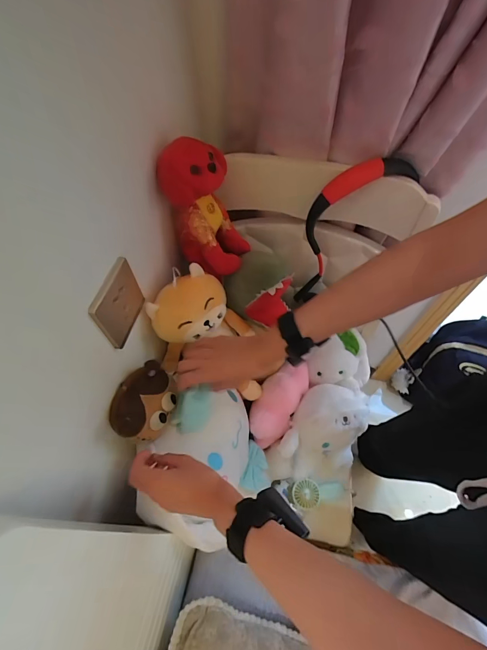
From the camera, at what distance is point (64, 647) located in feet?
1.38

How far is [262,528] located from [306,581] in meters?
0.07

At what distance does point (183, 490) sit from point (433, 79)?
0.57m

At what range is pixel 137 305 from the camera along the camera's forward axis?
45.0 centimetres

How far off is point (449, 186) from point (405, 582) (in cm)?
71.2

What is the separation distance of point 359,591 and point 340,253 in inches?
20.15

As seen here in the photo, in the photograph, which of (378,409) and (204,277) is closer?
(204,277)

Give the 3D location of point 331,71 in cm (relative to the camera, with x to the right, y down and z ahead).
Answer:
(10.6, -30.6, 40.1)

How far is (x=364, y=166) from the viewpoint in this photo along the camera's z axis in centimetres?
48.0

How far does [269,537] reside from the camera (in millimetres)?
305

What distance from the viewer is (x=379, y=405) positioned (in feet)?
4.82

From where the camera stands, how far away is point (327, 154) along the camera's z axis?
52.1cm

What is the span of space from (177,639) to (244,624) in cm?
9.8

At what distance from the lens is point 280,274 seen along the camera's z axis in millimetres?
507

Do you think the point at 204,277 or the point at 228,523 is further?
the point at 204,277

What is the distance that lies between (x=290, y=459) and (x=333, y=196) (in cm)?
49.1

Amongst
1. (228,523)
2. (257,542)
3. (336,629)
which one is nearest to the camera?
(336,629)

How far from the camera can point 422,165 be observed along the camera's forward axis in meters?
0.48

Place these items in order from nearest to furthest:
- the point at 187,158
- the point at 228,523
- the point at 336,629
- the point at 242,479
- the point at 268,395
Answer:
the point at 336,629 → the point at 228,523 → the point at 187,158 → the point at 242,479 → the point at 268,395

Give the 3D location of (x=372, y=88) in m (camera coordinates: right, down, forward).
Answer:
(0.164, -0.301, 0.422)

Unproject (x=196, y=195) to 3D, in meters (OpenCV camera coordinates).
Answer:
(-0.066, -0.180, 0.465)

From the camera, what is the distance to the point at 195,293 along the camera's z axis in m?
0.49

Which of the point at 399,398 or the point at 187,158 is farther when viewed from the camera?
the point at 399,398
